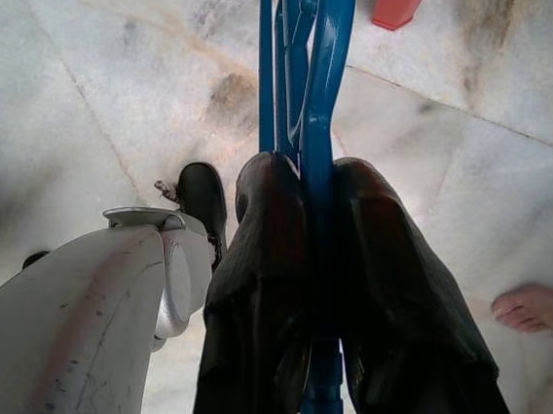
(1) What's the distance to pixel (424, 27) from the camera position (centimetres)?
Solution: 57.9
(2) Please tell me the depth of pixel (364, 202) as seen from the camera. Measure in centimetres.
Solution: 7.0
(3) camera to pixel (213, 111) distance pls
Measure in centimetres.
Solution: 59.7
